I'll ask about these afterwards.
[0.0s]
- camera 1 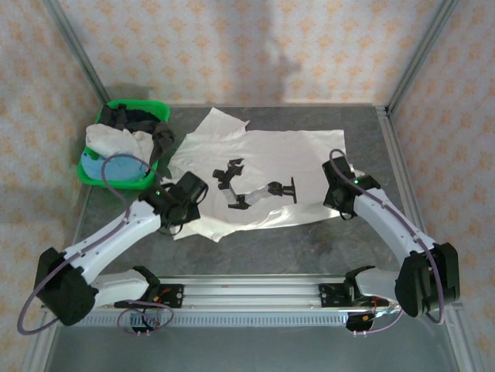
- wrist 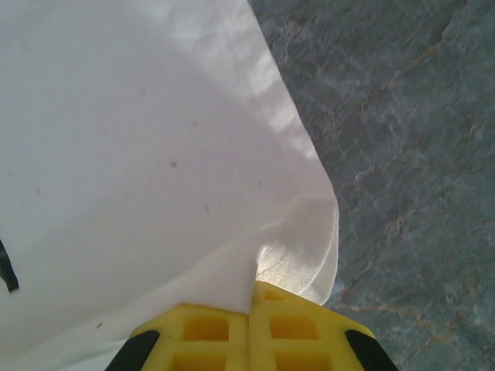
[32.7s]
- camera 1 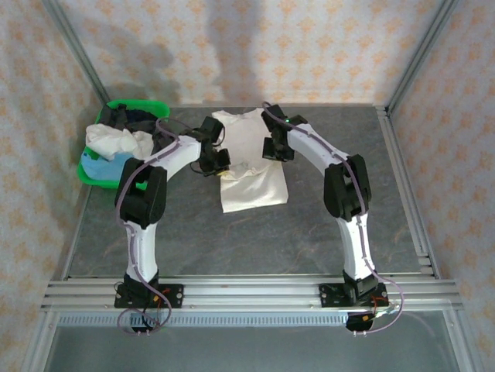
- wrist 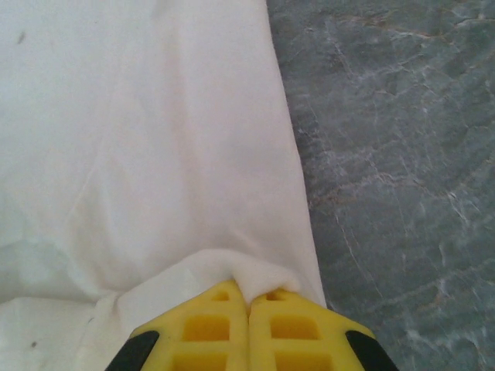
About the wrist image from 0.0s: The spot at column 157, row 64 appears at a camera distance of 185 mm.
